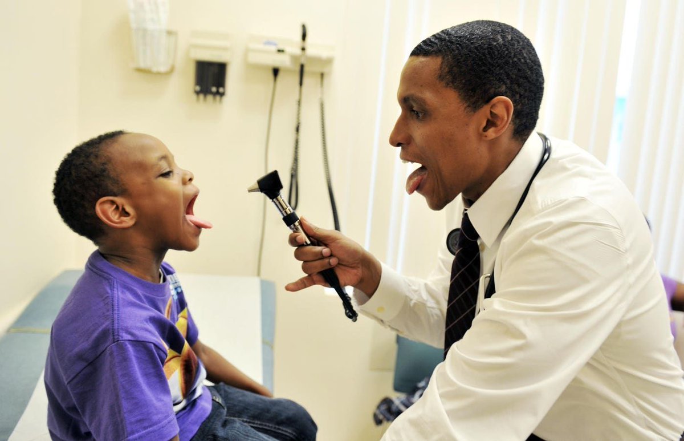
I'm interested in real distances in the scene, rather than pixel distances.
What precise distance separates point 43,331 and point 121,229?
641 mm

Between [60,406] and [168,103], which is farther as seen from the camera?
[168,103]

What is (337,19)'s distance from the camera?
7.30 ft

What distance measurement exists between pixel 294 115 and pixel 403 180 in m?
0.52

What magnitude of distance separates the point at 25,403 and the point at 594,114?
2.29 m

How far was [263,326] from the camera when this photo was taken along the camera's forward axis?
1.86 metres

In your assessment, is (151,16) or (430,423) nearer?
(430,423)

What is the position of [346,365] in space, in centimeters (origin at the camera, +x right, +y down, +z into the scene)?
(2, 64, 248)

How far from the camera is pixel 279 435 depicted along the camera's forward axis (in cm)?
131

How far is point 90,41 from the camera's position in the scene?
213cm

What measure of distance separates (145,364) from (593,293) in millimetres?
763

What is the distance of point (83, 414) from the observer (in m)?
0.95

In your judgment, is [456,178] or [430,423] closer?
[430,423]

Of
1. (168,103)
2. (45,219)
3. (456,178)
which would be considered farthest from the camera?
(168,103)

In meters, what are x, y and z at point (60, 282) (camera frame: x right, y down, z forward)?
(-0.92, 0.20, 1.84)

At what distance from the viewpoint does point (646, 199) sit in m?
2.53

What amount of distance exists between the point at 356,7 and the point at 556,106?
36.9 inches

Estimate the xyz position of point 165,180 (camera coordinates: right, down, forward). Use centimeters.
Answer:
(-36, -8, 115)

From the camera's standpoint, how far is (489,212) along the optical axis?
1.19m

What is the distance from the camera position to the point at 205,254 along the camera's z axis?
2316mm

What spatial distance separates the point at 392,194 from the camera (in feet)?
7.73

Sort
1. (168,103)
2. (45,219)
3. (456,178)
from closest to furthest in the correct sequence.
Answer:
(456,178) → (45,219) → (168,103)

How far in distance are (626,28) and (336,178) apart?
4.61 feet
